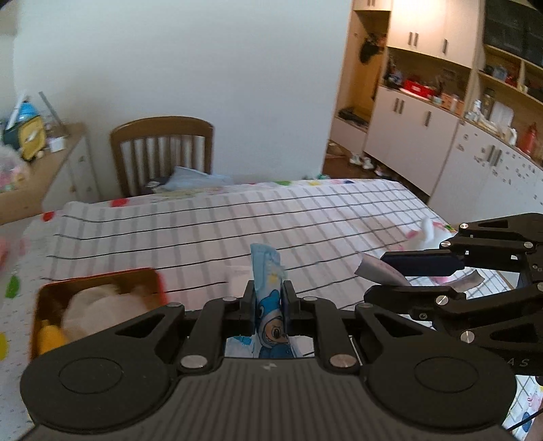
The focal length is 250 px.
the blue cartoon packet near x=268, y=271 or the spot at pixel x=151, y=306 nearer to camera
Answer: Going with the blue cartoon packet near x=268, y=271.
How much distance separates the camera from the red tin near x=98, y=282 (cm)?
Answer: 26.3 centimeters from the camera.
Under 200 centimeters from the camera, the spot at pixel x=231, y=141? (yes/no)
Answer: yes
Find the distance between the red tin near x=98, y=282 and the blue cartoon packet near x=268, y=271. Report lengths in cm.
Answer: It comes to 25.4 centimeters.
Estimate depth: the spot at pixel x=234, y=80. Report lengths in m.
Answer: It's roughly 0.997 meters from the lens.
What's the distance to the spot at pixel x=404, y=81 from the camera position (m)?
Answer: The spot at pixel x=404, y=81 sits about 2.029 meters away.
